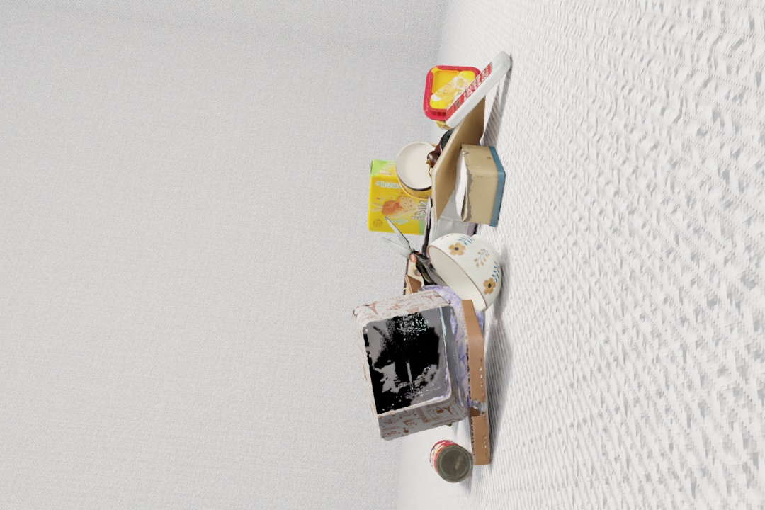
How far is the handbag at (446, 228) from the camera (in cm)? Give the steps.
Edge pixels: (455, 193), (442, 284)
Real size: about 17.8 cm
Size in pixels = sqrt((455 - 442)^2 + (284 - 193)^2) = 92 px
Focal length: about 650 px
Depth = focal length * real size / size in pixels = 650 * 17.8 / 92 = 125.8 cm
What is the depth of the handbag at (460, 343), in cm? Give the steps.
Edge pixels: (419, 287), (471, 405)
Real size: about 20.2 cm
Size in pixels = sqrt((471 - 419)^2 + (405 - 287)^2) = 129 px
Depth = focal length * real size / size in pixels = 650 * 20.2 / 129 = 101.8 cm
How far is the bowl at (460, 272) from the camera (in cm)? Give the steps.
Edge pixels: (433, 241), (495, 299)
Real size: about 11.3 cm
Size in pixels = sqrt((495 - 433)^2 + (299 - 241)^2) = 85 px
Depth = focal length * real size / size in pixels = 650 * 11.3 / 85 = 86.4 cm
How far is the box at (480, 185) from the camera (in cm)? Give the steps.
Edge pixels: (484, 146), (476, 223)
Real size: about 11.9 cm
Size in pixels = sqrt((484 - 476)^2 + (223 - 146)^2) = 77 px
Depth = focal length * real size / size in pixels = 650 * 11.9 / 77 = 100.5 cm
